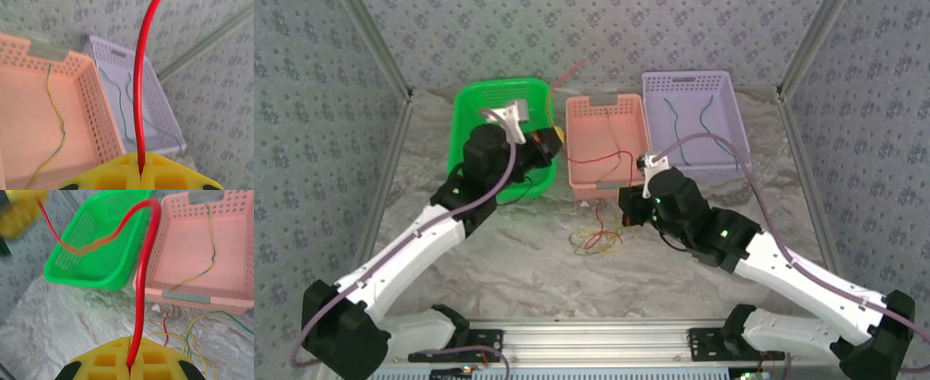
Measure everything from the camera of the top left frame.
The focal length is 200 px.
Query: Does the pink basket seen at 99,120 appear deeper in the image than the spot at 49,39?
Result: No.
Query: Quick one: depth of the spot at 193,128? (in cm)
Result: 79.8
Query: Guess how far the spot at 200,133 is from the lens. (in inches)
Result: 30.5
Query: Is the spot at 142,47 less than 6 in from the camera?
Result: Yes.
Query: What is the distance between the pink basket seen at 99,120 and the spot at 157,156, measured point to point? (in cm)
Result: 36.3
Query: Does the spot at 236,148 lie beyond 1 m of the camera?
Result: No.
